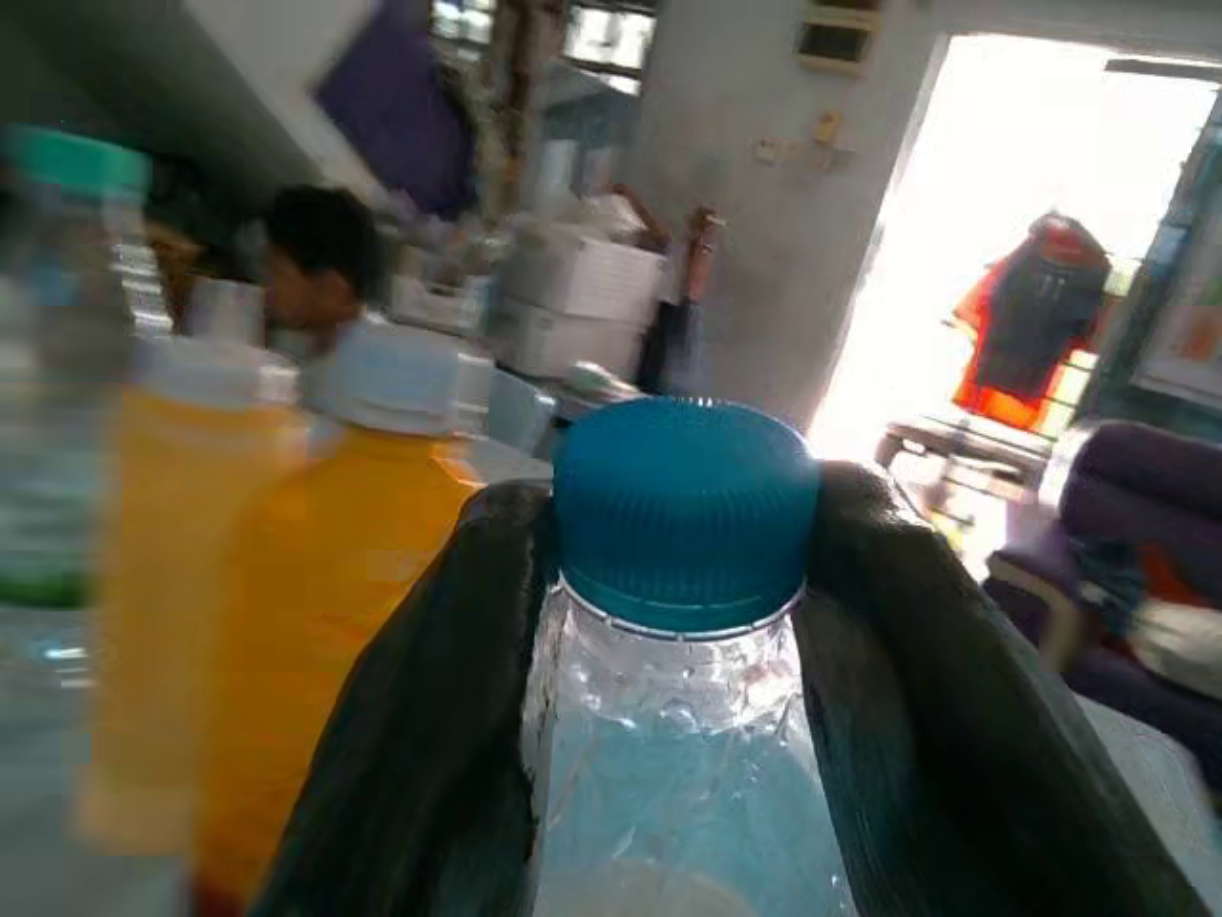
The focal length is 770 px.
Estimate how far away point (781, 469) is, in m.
0.083
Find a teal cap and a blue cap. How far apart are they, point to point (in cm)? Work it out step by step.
Teal cap: pixel (86, 167), depth ≈ 25.1 cm
Blue cap: pixel (684, 497), depth ≈ 7.9 cm
Gap in the image plane ≈ 20.4 cm
Depth gap = 25.1 - 7.9 = 17.2 cm
Straight-line distance = √(gap in the image plane² + depth gap²) = √(20.4² + 17.2²) = 26.7 cm
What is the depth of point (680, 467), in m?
0.084
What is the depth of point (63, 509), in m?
0.262
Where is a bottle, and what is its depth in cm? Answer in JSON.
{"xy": [684, 635], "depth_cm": 8.3}
